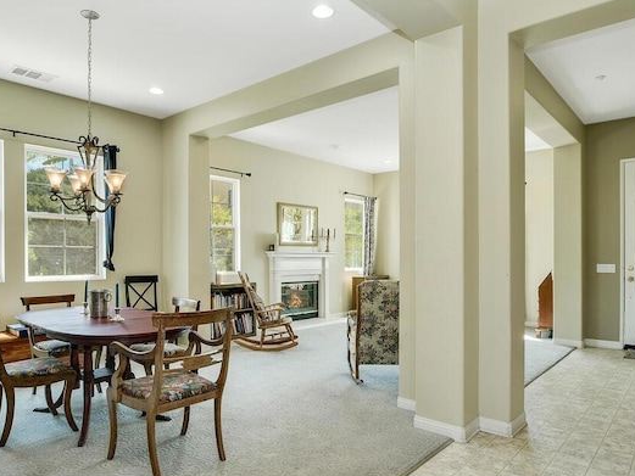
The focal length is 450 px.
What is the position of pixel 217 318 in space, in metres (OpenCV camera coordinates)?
(-0.57, 0.46, 2.56)

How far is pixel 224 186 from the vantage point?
6933 millimetres

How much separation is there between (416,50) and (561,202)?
387 cm

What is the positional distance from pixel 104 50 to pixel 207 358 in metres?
2.98

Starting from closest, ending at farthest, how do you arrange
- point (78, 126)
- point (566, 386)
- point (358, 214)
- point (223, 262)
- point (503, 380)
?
point (503, 380)
point (566, 386)
point (78, 126)
point (223, 262)
point (358, 214)

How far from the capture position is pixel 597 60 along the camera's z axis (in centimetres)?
416

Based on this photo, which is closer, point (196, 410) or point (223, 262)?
point (196, 410)

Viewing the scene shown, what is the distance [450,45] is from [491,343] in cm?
201

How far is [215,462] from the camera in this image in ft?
8.41

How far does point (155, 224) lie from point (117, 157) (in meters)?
0.93

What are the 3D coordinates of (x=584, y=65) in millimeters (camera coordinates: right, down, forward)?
(2406, -1559, 4263)

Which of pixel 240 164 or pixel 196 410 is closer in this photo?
pixel 196 410

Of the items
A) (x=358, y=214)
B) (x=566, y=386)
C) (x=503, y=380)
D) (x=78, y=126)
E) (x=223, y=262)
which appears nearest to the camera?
(x=503, y=380)

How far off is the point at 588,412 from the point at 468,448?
136cm

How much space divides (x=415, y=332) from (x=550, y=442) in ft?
3.55

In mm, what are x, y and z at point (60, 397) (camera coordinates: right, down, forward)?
(-2015, 1251, 3445)

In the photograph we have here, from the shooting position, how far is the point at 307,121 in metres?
6.00

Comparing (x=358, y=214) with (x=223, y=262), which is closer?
(x=223, y=262)

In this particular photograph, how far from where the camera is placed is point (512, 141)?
10.2 ft

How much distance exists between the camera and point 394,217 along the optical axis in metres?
9.42

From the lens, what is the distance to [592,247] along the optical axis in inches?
240

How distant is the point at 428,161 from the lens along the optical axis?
123 inches

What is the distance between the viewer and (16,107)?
466 cm
